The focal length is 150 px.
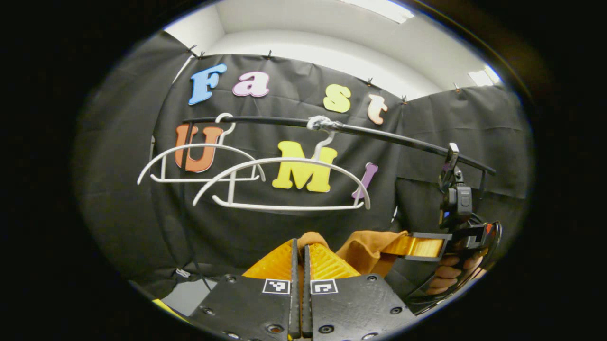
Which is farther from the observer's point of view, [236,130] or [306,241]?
[236,130]

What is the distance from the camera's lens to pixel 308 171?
810 mm

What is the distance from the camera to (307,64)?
0.788m

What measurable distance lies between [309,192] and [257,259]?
2.020 feet

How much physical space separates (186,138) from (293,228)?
0.735m

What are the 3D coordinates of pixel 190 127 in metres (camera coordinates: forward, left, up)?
(0.327, 0.334, 0.150)

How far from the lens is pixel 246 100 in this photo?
2.395ft

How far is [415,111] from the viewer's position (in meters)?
0.863

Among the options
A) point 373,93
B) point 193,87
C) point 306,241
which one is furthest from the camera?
point 373,93

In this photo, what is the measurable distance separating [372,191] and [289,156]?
570 millimetres

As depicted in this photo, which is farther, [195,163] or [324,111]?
[324,111]

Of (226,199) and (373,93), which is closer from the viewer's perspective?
(226,199)

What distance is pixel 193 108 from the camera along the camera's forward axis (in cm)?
63.9

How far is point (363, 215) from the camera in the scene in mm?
922

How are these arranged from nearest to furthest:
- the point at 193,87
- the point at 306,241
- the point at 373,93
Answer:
the point at 306,241 < the point at 193,87 < the point at 373,93

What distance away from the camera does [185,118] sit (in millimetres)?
633

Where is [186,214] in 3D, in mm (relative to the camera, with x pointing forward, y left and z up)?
(661, 707, -275)

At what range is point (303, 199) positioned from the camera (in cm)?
82.6

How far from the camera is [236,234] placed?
2.465ft

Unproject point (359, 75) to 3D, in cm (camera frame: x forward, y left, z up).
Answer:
(89.6, -40.4, 86.4)

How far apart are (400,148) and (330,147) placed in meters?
0.552

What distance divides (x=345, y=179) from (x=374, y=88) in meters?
0.814

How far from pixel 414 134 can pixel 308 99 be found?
31.15 inches
